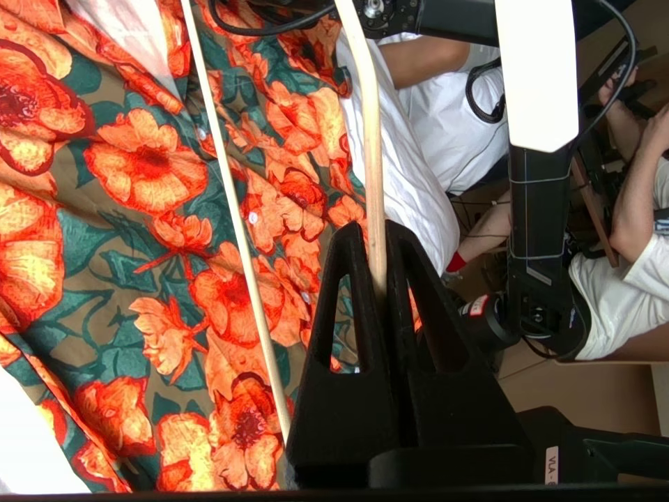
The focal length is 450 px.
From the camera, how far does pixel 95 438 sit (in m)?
0.298

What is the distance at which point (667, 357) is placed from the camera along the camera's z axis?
1.476 metres

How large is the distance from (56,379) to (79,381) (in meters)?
0.020

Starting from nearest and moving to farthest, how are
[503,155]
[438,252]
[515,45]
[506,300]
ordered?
[515,45], [506,300], [438,252], [503,155]

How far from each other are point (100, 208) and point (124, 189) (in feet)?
0.102

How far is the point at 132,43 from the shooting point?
423 mm

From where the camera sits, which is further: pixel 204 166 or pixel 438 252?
pixel 438 252

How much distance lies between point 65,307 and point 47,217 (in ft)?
0.215

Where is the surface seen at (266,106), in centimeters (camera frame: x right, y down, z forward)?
(-8.3, -17.6, 55.2)

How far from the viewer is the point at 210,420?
0.369 meters

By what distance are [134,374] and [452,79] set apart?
4.089 ft

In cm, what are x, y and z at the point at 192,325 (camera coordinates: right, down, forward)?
(-12.2, 6.4, 38.5)

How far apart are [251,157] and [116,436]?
0.297 meters

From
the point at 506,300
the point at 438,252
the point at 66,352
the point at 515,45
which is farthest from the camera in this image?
the point at 438,252

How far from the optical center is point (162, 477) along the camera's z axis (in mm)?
335

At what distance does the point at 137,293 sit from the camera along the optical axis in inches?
14.03

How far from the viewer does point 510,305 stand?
60.0cm

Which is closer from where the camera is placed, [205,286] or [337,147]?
[205,286]

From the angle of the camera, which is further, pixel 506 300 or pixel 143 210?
pixel 506 300

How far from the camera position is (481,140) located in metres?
1.351

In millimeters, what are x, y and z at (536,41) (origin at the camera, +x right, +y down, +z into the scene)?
(175, -181, 390)

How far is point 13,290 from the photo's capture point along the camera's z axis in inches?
11.57

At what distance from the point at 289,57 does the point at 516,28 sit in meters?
0.303
